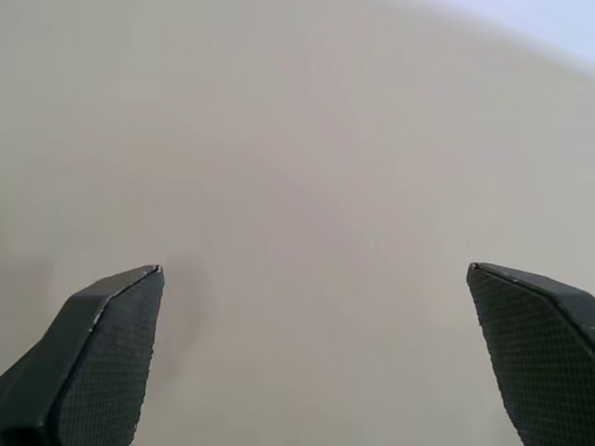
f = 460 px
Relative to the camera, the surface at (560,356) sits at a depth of 3 inches.
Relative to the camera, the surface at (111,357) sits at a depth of 3 inches.
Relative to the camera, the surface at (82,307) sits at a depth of 3 inches.
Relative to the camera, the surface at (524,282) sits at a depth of 3 inches.
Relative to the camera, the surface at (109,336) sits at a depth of 3 inches.
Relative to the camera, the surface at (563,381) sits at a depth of 3 inches.
